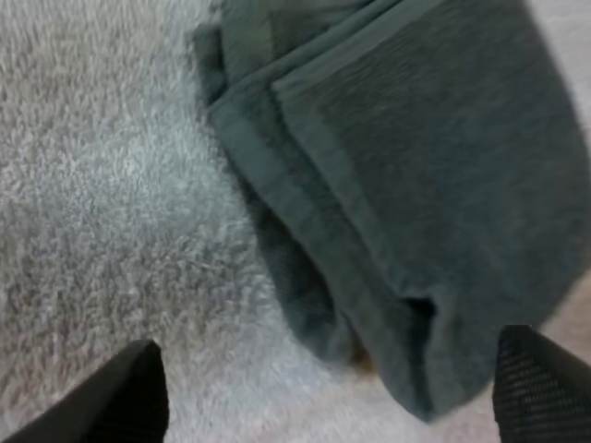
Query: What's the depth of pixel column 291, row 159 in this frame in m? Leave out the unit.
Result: 0.208
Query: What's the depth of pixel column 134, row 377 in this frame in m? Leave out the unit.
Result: 0.083
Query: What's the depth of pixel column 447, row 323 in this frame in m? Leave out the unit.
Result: 0.230
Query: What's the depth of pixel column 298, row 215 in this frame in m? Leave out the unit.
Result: 0.209
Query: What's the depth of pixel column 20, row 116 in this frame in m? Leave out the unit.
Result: 0.177
